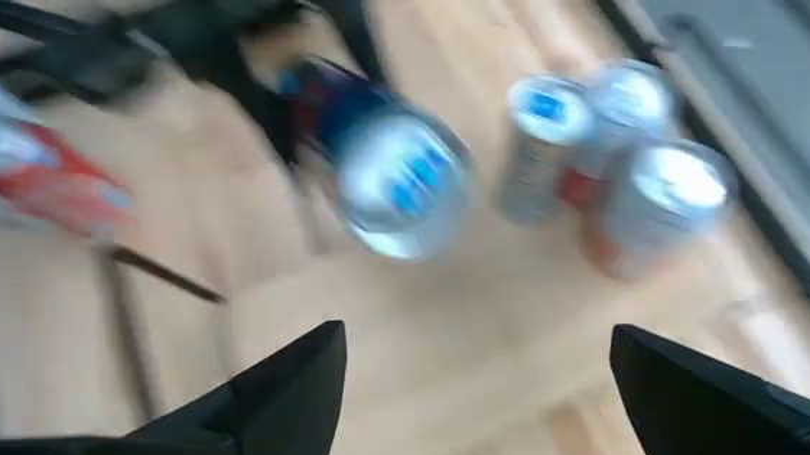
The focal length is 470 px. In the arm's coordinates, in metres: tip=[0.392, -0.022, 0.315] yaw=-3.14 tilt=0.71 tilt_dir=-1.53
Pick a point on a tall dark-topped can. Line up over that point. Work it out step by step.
Tall dark-topped can: pixel (400, 179)
Spot straight below the gripper: (470, 405)
Offset right in the picture ≈ -0.029 m
Offset up in the picture ≈ 0.064 m
Picture right, in the arm's axes = (cos(yaw), sin(yaw)) = (cos(-3.14), sin(-3.14)) = (-1.000, -0.002)
Picture up, in the arm's axes = (-sin(yaw), cos(yaw)) = (0.002, -1.000)
Move = offset right · picture right + offset up · picture up = -0.029 · (-1.000, -0.002) + 0.064 · (0.002, -1.000) = (0.029, -0.064) m
Goal = tip + move = (0.392, -0.022) + (0.029, -0.064) = (0.421, -0.086) m
Distance to move = √(0.029² + (-0.064)²) = 0.070 m
Lined up before the move (within 0.02 m)? 0.070 ≥ 0.02, so no
